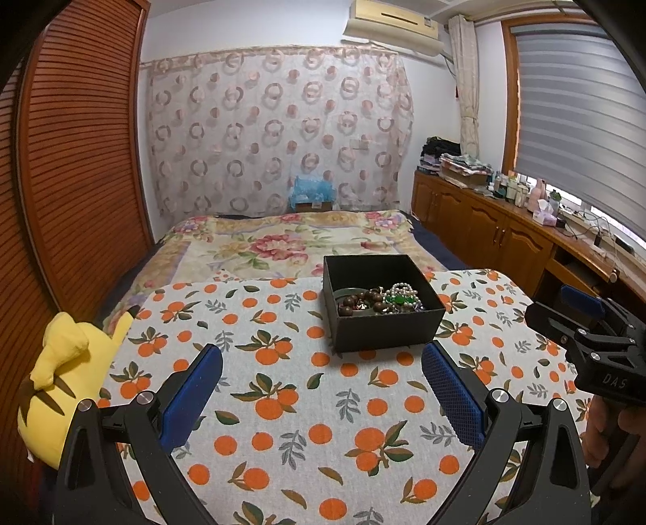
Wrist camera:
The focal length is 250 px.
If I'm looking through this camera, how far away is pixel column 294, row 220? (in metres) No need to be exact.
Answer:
About 1.4 m.
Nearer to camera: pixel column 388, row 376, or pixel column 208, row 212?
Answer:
Pixel column 388, row 376.
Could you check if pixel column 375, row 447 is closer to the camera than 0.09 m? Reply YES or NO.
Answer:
NO.
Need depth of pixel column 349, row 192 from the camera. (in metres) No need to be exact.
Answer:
About 2.1 m.
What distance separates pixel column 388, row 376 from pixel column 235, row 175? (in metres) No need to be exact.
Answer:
About 2.0 m.
